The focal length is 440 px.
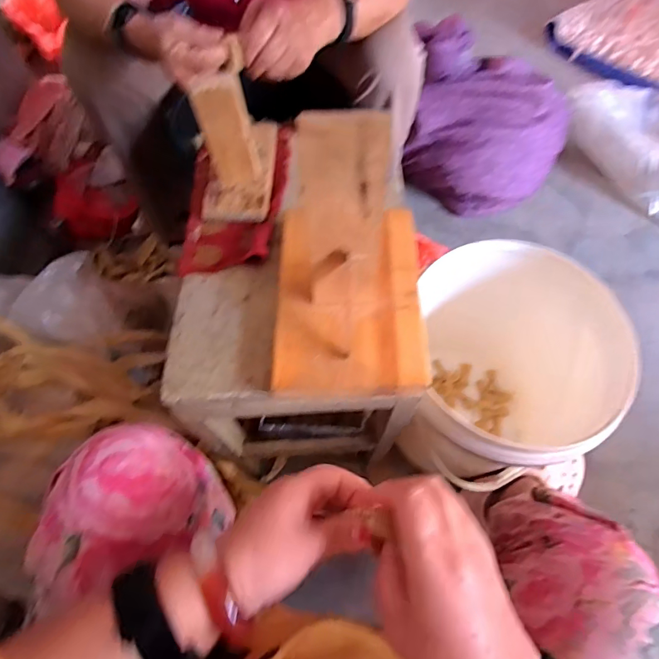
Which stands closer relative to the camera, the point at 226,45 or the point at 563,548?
the point at 563,548

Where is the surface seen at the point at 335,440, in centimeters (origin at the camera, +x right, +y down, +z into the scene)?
(0.9, 16.7, 65.9)

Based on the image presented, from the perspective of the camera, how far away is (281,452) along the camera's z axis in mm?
660

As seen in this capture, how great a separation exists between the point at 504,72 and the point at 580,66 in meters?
0.543

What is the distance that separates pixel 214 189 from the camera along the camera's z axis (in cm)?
50.5

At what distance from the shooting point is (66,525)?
0.332 metres

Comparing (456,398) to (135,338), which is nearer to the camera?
(135,338)

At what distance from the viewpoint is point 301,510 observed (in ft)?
0.995

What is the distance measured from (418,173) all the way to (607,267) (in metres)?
0.501

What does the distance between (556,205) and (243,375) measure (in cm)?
110.6

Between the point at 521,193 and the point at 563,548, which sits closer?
the point at 563,548

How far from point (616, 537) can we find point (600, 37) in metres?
1.510

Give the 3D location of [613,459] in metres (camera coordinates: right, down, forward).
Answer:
(0.546, 0.251, 0.834)

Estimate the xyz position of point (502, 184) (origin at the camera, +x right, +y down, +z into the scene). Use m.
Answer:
(0.406, -0.341, 1.019)

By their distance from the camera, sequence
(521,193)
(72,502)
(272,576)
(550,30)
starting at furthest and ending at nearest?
(550,30)
(521,193)
(72,502)
(272,576)

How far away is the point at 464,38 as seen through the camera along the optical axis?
1.033 m

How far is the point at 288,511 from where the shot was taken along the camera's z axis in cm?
29.5

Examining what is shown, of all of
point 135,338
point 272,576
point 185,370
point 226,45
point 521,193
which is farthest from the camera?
point 521,193

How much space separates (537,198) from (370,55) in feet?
2.441

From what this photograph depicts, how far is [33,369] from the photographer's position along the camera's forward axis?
0.602 metres

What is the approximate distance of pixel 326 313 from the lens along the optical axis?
417mm

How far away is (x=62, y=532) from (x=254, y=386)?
0.184 m

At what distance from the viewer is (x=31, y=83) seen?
3.562 ft
